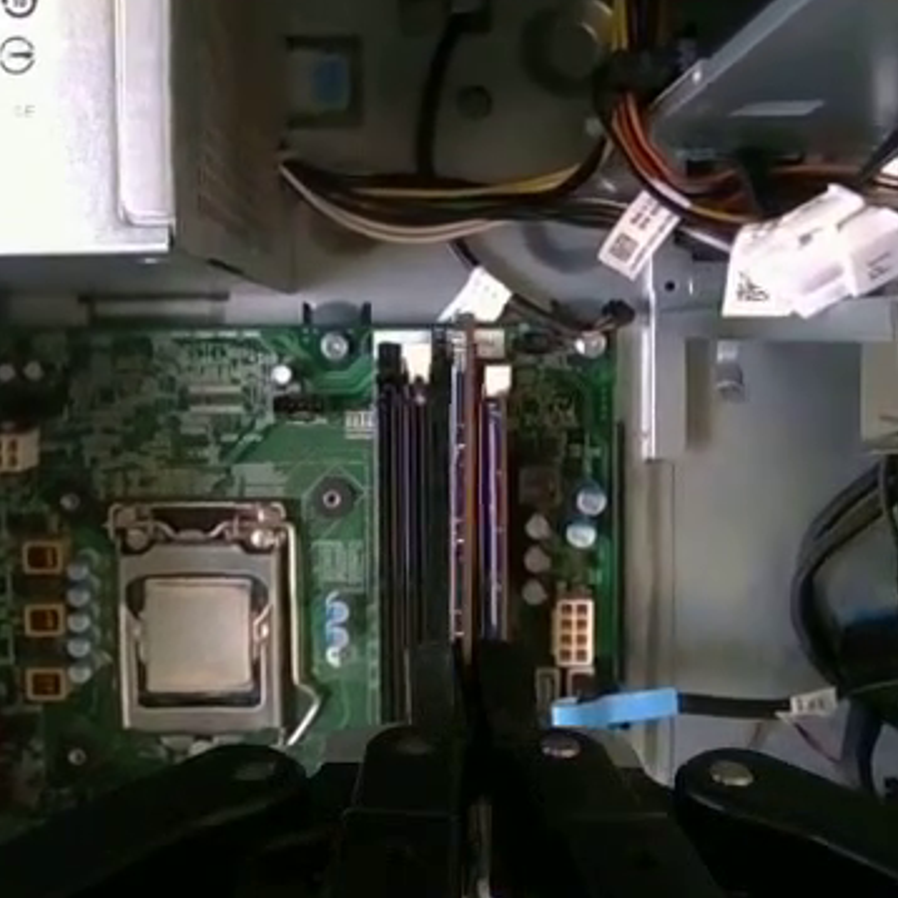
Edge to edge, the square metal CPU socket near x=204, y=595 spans 0.048 m.
